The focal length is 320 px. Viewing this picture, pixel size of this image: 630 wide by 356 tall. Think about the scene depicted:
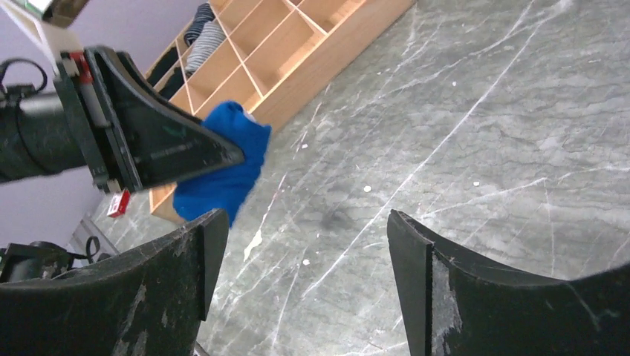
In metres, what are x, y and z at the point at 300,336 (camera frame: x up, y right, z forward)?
(-0.144, -0.018, 0.289)

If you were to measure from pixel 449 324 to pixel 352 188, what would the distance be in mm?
243

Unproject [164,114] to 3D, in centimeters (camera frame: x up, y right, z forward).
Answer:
(4.4, -11.1, 22.7)

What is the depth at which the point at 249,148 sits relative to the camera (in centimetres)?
25.6

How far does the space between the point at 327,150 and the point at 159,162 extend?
0.605ft

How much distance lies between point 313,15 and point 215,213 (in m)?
0.402

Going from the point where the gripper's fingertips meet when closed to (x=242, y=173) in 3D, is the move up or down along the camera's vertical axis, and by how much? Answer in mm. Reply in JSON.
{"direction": "up", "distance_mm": 21}

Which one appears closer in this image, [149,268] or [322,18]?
[149,268]

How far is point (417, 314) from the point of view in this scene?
0.364 feet

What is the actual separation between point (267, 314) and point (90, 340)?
0.907 ft

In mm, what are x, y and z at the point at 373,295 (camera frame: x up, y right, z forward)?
(-99, 44, 267)

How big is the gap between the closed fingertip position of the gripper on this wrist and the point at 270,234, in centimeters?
22.5

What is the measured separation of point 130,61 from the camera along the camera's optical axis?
0.805 feet

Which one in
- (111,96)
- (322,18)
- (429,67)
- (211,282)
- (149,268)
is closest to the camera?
(149,268)

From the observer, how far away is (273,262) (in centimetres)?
34.3

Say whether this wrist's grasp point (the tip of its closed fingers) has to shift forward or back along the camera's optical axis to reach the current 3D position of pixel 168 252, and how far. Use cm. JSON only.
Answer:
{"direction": "back", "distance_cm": 5.2}

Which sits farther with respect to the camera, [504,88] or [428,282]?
[504,88]

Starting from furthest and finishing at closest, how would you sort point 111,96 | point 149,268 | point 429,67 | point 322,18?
point 322,18 > point 429,67 > point 111,96 > point 149,268

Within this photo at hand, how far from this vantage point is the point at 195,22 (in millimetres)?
654

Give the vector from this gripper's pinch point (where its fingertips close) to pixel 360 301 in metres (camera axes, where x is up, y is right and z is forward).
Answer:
(-0.087, 0.039, 0.122)

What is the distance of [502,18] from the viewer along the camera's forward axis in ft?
1.014

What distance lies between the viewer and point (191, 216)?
0.263 meters

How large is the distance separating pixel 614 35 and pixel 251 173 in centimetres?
30.2

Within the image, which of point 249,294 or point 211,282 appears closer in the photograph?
point 211,282

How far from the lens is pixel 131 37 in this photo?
2.287 feet

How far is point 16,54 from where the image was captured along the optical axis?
571mm

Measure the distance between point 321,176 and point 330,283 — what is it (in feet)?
0.380
